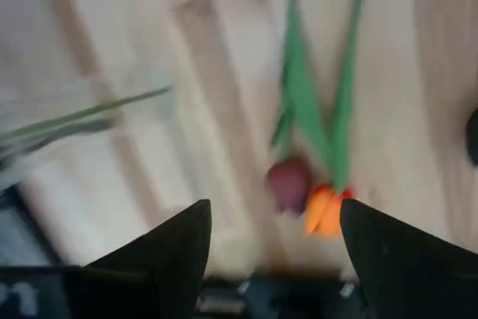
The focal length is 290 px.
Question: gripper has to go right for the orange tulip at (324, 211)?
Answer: Yes.

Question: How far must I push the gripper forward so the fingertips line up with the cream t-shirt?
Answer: I don't see a cream t-shirt.

